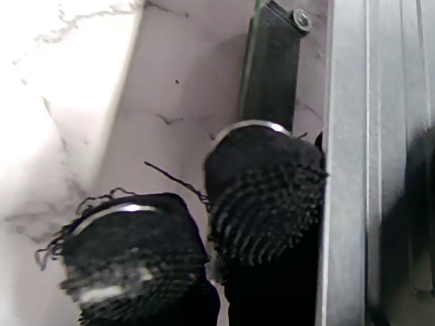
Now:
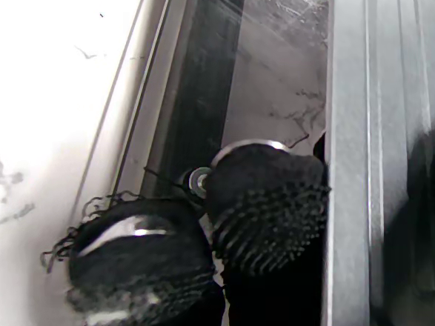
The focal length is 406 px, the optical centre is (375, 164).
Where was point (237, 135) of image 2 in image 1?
hidden
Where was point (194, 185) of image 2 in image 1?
hidden
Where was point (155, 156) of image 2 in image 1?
hidden
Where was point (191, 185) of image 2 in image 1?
hidden
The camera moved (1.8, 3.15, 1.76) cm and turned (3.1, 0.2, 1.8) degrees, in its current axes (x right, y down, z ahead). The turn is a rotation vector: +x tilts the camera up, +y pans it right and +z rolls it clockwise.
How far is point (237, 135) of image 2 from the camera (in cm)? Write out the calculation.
Same point in image 1: hidden, so can't triangulate
Depth by eye ≈ 17.5 cm
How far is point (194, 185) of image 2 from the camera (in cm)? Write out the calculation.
Same point in image 1: hidden, so can't triangulate
Depth by eye ≈ 11.9 cm
